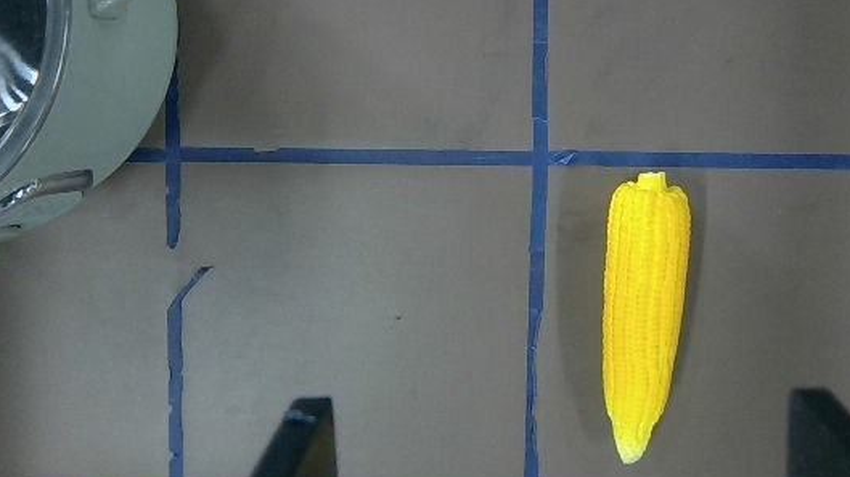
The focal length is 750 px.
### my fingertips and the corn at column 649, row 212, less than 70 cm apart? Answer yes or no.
yes

